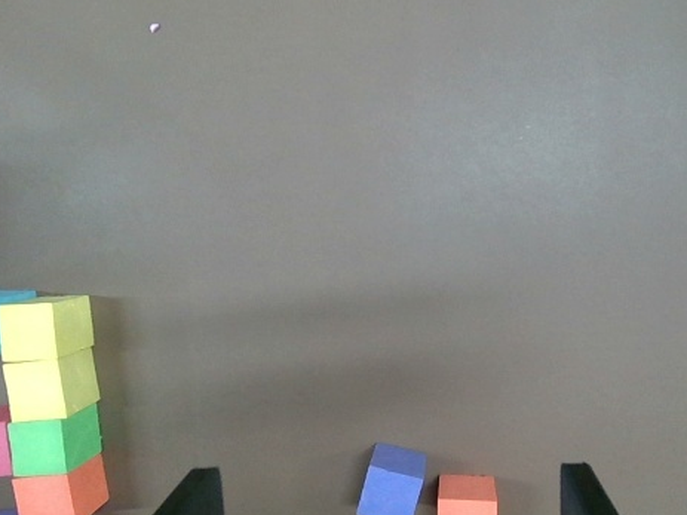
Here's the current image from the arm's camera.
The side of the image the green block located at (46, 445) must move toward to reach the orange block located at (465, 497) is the right.
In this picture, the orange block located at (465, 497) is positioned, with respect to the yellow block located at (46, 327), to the right.
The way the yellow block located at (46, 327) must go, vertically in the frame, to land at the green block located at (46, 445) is down.
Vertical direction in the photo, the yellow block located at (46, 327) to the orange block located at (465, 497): down.
